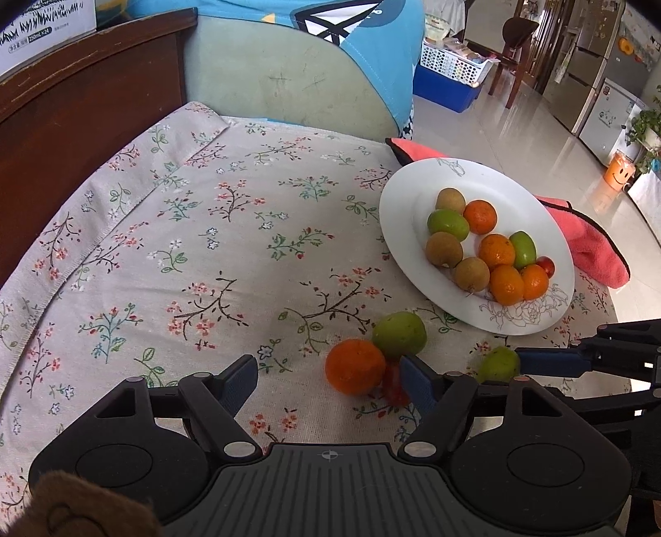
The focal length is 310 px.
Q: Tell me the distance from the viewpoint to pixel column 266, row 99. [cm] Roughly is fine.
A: The distance from the camera to pixel column 266, row 99 is 36 centimetres.
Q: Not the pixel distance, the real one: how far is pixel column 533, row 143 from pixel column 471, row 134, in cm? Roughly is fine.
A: Taking depth into account, pixel column 533, row 143 and pixel column 471, row 134 are 59 centimetres apart.
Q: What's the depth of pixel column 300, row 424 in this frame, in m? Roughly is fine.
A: Looking through the camera, pixel column 300, row 424 is about 0.16 metres away.
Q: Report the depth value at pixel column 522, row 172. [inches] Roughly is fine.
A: The depth of pixel column 522, row 172 is 44 inches.
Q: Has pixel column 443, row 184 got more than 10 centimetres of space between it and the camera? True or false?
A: true
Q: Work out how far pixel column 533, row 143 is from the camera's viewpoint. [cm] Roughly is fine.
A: Measured from the camera, pixel column 533, row 143 is 143 centimetres away.
